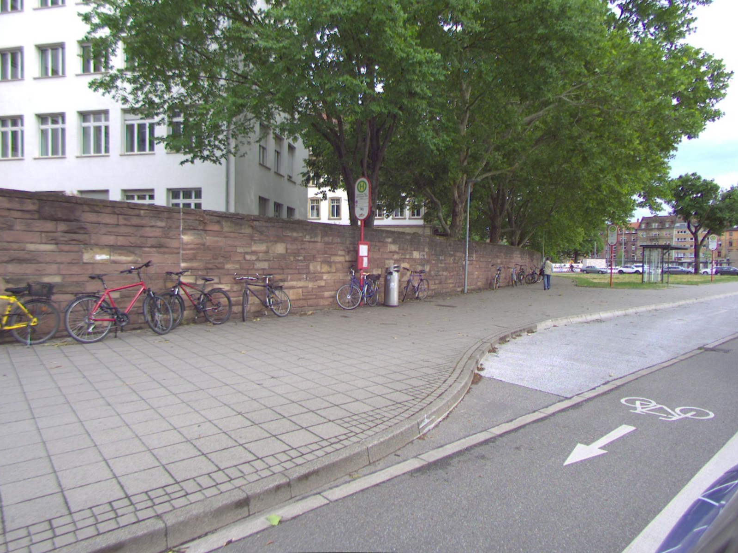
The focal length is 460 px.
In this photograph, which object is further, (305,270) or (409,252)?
(409,252)

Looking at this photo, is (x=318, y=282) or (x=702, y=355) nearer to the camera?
(x=702, y=355)

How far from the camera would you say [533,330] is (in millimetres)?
10722

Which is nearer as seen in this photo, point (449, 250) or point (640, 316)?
point (640, 316)

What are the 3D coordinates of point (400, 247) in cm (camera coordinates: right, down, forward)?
(100, -91, 1511)

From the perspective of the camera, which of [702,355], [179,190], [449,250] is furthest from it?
[179,190]

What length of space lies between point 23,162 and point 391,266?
62.6 feet

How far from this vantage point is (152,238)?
8.33 metres

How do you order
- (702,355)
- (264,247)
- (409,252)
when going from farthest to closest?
(409,252), (264,247), (702,355)

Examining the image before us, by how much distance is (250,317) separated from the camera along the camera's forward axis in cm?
999

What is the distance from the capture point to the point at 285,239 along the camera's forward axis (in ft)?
36.0

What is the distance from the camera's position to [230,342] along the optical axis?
7.29 meters

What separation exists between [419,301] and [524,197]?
26.9 m

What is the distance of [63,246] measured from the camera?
7153mm

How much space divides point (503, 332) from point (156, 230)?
7.14 m

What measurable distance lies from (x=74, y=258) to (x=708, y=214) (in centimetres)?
5903

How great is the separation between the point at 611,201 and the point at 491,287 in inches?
402

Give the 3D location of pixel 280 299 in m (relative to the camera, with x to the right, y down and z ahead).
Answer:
(-2.09, 0.52, 10.67)

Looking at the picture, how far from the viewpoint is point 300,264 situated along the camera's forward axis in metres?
11.4

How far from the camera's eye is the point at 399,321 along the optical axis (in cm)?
1030

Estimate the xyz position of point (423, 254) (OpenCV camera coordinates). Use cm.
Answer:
(190, -77, 1638)

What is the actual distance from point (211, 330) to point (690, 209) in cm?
5774

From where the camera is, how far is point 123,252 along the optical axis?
7.91 meters
